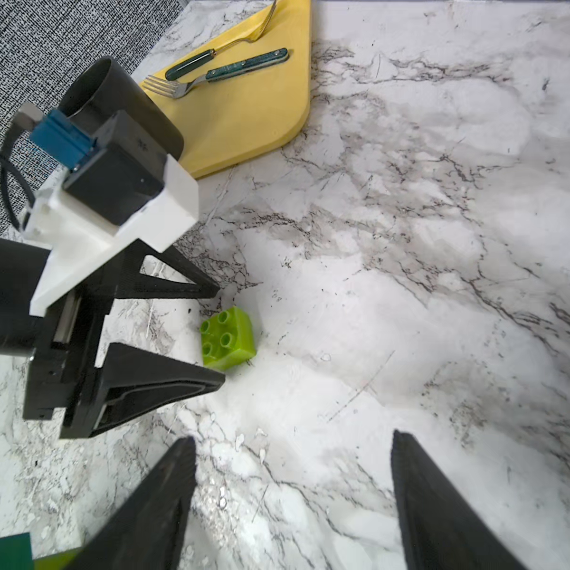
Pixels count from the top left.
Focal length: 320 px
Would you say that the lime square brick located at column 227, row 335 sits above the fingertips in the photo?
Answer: yes
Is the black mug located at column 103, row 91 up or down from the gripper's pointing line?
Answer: up
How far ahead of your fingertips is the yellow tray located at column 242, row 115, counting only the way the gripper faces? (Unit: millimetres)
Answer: 315
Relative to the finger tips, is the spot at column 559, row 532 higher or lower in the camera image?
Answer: lower
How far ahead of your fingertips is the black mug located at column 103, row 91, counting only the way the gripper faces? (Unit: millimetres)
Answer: 272
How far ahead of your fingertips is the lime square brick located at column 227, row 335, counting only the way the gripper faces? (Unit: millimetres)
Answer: 117
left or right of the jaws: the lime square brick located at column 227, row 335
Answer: left
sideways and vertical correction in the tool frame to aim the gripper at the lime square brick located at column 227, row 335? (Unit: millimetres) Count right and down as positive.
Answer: [-45, 44]
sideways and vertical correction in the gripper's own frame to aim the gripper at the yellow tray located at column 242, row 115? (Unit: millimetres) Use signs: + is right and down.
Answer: [-54, -79]
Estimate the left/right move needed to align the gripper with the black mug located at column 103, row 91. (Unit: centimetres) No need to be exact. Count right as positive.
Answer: -18
